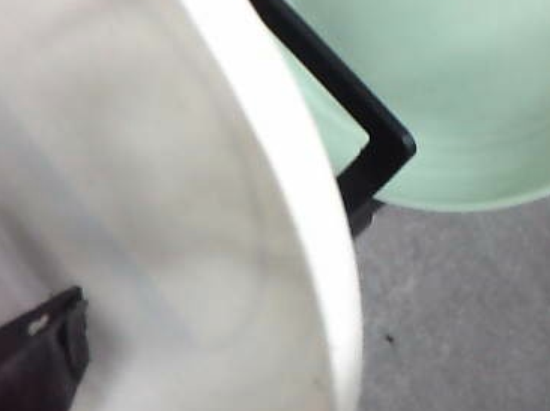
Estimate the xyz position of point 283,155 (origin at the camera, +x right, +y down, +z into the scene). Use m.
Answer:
(0.001, -0.007, 0.100)

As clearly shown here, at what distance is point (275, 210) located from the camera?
0.146m

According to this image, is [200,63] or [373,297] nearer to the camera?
[200,63]

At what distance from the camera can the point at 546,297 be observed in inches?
11.85

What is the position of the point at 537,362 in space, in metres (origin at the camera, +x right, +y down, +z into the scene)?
(0.113, 0.068, 0.292)

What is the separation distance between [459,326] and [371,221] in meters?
0.058

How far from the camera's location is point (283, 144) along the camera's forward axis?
0.330 feet

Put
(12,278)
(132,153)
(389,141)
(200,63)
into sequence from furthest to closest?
(12,278) > (389,141) > (132,153) > (200,63)

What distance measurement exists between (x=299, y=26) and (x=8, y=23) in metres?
0.095

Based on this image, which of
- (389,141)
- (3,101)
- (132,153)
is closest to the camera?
(132,153)

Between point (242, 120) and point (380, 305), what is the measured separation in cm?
20.6

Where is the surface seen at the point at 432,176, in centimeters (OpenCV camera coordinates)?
(6.1, -1.1, 26.3)

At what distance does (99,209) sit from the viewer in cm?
20.2

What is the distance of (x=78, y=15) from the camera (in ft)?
0.532

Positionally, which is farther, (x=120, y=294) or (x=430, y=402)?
(x=430, y=402)

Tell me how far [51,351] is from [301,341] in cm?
5.9

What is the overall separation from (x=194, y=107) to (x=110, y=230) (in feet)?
0.220

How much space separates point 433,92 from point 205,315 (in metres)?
0.131

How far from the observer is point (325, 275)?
0.108m

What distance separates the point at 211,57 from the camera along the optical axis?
0.096 m

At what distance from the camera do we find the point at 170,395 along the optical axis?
0.210 m

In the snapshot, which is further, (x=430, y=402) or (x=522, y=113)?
(x=430, y=402)

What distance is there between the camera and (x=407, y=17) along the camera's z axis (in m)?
0.259
